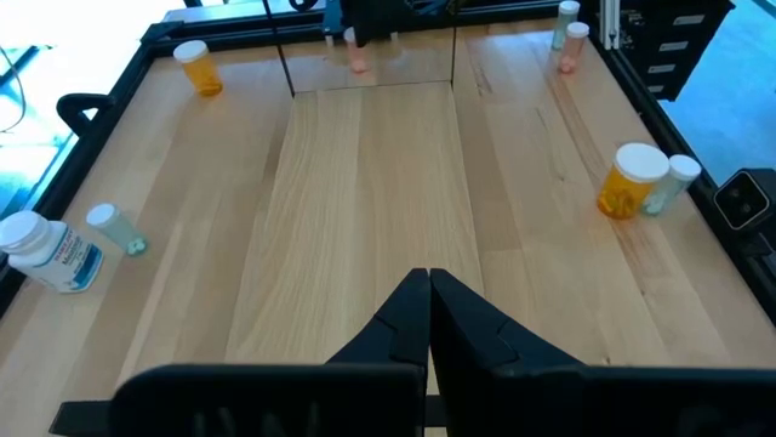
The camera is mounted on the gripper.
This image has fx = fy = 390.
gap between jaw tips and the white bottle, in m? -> 0.413 m
